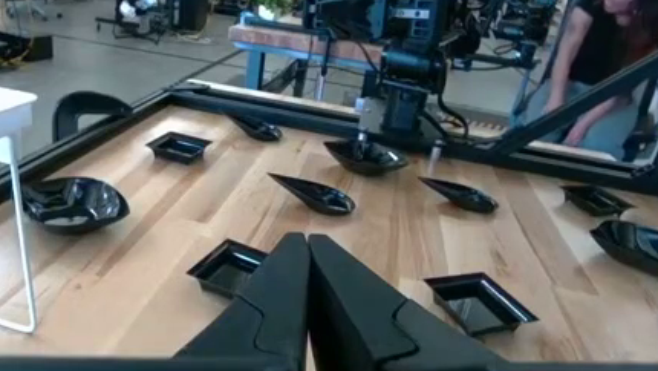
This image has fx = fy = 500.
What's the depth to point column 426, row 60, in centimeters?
approximately 68.9 cm
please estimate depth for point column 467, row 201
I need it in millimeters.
approximately 600 mm
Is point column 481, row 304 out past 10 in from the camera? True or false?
true
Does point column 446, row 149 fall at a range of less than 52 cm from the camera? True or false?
false
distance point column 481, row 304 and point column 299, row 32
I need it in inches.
approximately 61.1 in
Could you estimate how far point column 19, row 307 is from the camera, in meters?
approximately 0.316 m
